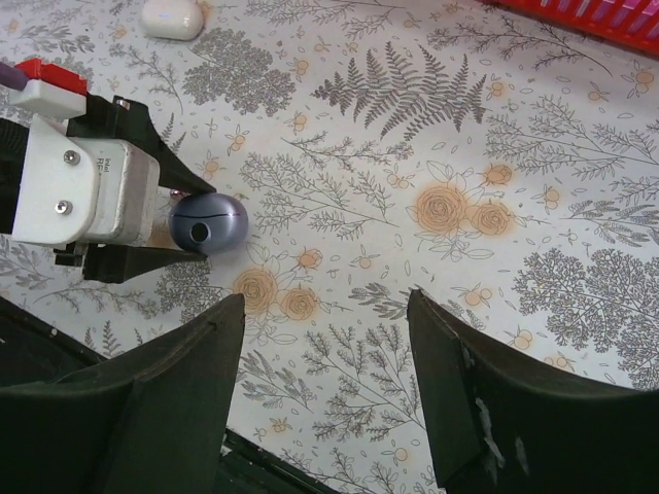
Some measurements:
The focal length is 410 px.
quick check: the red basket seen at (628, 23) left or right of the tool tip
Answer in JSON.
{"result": "right"}
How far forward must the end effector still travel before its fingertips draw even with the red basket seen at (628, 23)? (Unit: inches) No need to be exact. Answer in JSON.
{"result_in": 10}
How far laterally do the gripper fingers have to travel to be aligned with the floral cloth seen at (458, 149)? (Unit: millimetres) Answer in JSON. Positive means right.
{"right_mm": 111}
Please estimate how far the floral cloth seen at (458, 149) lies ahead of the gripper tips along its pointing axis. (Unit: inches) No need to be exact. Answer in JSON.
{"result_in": 8}
